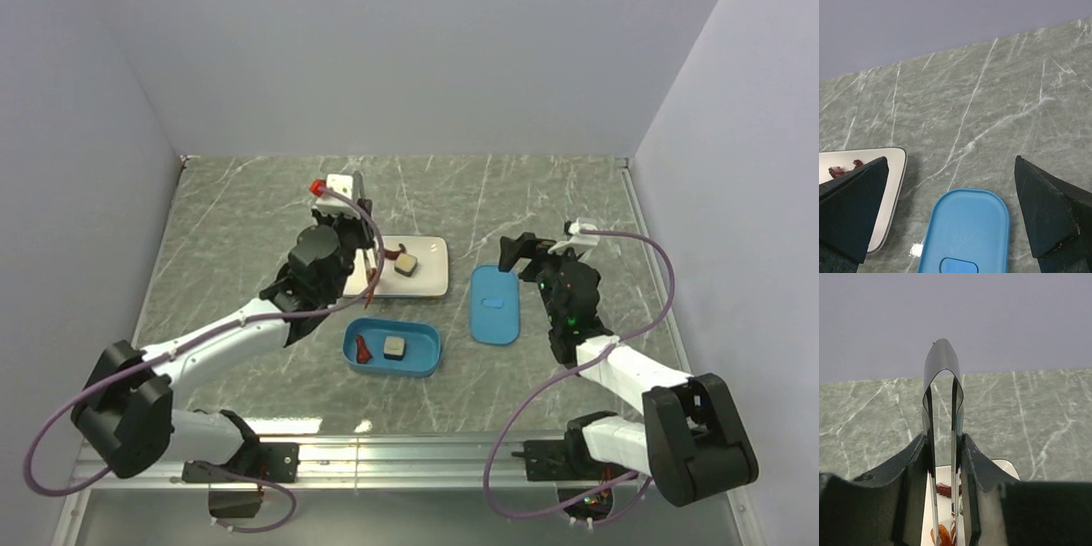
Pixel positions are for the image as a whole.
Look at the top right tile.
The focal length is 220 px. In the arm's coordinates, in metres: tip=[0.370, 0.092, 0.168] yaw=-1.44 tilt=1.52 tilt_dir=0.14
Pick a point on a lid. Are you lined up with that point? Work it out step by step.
Lid: pixel (967, 227)
Going straight down, the gripper lands at: (997, 223)
Offset right in the picture ≈ -0.036 m
Offset up in the picture ≈ -0.001 m
Picture right, in the arm's axes = (cos(yaw), sin(yaw)) = (cos(-1.44), sin(-1.44)) = (0.130, -0.991)
Picture up, in the arm's axes = (-sin(yaw), cos(yaw)) = (0.991, 0.130)
Move = offset right × picture right + offset up × picture up = -0.036 × (0.130, -0.991) + (-0.001) × (0.991, 0.130) = (-0.006, 0.036) m
Target = tip + move = (0.370, 0.092) + (-0.006, 0.036) = (0.364, 0.128) m
Length of the move = √((-0.006)² + 0.036²) = 0.036 m
Lined up (within 0.02 m)? 0.036 ≥ 0.02, so no
